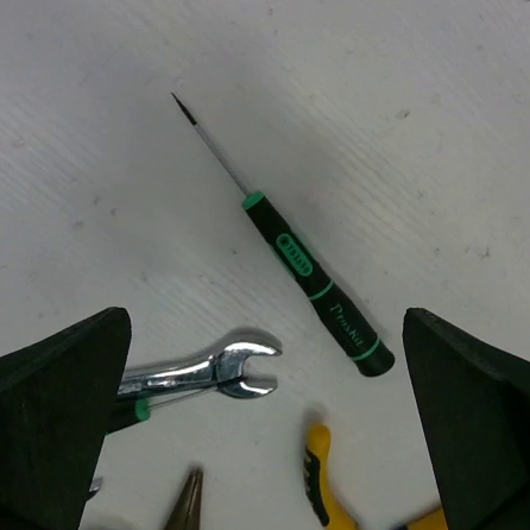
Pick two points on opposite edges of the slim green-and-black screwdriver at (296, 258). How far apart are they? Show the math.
True size ≈ 14.6 cm
Endpoints: (176, 97), (382, 372)
Size in the image = √((382 − 176)² + (372 − 97)²) = 344 px
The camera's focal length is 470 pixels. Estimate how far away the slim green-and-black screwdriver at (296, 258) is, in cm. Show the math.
Distance = focal length × true size / size in the image = 470 × 14.6 / 344 = 19.9 cm
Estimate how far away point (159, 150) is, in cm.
18.5
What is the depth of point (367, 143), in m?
0.191
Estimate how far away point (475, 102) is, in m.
0.190
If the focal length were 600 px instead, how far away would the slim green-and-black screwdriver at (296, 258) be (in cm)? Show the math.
Distance = focal length × true size / size in the image = 600 × 14.6 / 344 = 25.5 cm
